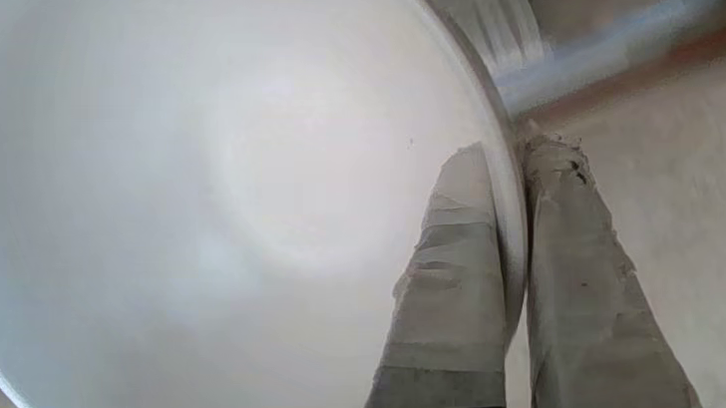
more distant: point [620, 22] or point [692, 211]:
point [692, 211]
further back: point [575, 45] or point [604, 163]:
point [604, 163]
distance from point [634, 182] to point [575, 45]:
12 inches
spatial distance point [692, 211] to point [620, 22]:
13 inches
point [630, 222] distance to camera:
26 inches
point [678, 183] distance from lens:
25 inches
